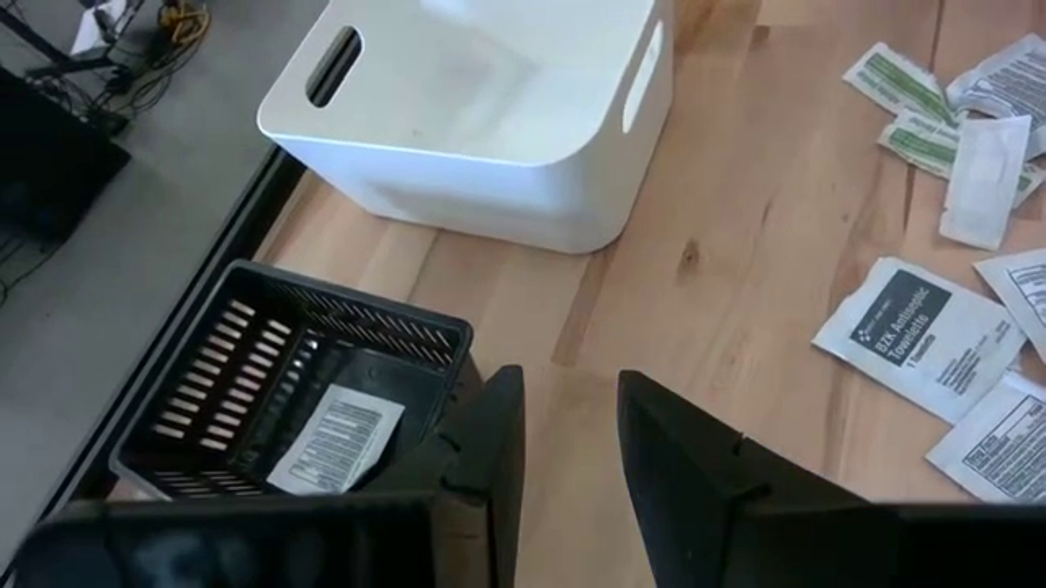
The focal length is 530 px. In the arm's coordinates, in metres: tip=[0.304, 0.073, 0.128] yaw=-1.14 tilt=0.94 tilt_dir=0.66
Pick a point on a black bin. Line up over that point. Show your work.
Black bin: pixel (280, 392)
Spot straight below the gripper: (645, 504)
Error right in the image ≈ -0.190 m
Error up in the image ≈ 0.068 m
Image right, in the arm's axes = (cos(yaw), sin(yaw)) = (cos(-1.14), sin(-1.14)) = (0.418, -0.909)
Image up, in the arm's axes = (-sin(yaw), cos(yaw)) = (0.909, 0.418)
Move = error right × image right + error up × image up = -0.190 × (0.418, -0.909) + 0.068 × (0.909, 0.418) = (-0.018, 0.201) m
Target = tip + move = (0.304, 0.073) + (-0.018, 0.201) = (0.286, 0.274) m
Length of the move = √((-0.018)² + 0.201²) = 0.202 m
Lined up to begin with (within 0.02 m)? 0.202 ≥ 0.02, so no
